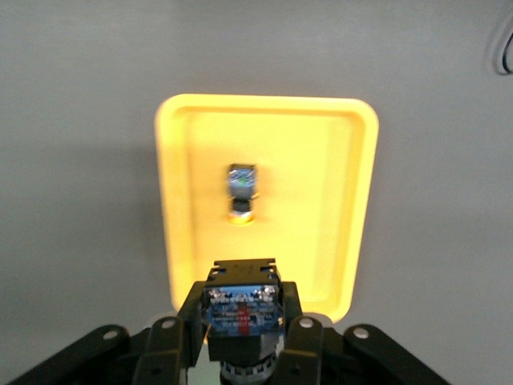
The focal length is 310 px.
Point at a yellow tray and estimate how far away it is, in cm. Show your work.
Position in the image: (310, 146)
Edge pixels: (161, 195), (365, 212)
Size in the image = sqrt((365 - 161)^2 + (212 - 195)^2) = 205 px
True size: about 26.9 cm
Distance from the camera = focal length * true size / size in the image = 310 * 26.9 / 205 = 40.7 cm
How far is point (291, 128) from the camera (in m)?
0.398
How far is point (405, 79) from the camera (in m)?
0.375
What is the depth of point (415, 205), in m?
0.434
